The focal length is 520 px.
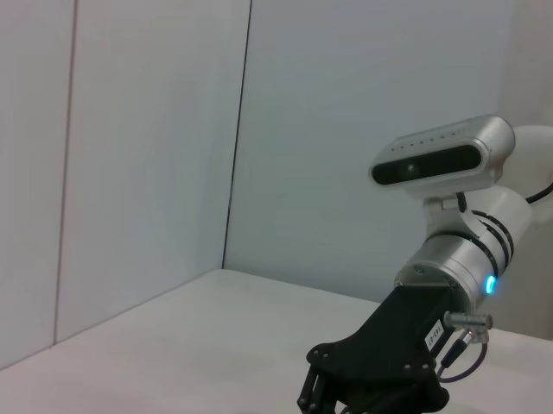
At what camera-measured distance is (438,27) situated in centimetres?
80.3

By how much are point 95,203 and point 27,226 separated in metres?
0.096

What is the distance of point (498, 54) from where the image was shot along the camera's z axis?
0.795m

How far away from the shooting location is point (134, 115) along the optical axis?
2.035ft

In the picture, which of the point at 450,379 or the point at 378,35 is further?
the point at 378,35

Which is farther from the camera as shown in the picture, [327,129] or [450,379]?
[327,129]

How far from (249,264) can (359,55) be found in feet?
1.287

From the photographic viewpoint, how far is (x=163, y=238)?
0.727 metres

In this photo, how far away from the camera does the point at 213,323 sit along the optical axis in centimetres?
66.3

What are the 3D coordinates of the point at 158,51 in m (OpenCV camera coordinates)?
(-0.137, -0.194, 0.647)

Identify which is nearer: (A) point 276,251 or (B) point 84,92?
(B) point 84,92

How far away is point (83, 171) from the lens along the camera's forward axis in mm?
550

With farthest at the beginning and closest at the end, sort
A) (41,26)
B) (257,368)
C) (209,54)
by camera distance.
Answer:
(209,54) → (257,368) → (41,26)

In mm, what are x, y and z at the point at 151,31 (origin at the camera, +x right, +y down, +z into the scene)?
(-141, -212, 630)

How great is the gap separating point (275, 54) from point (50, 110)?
1.519 ft

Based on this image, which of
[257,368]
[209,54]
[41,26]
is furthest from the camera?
[209,54]

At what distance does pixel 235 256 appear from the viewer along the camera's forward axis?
3.027 ft

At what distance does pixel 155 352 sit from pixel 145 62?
1.094 feet

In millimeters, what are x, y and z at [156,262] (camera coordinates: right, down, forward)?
(-156, 73, 720)

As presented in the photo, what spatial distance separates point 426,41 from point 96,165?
1.741ft

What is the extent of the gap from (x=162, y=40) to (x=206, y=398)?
0.424m

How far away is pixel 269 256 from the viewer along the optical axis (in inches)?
35.59

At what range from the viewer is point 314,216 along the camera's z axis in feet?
2.874
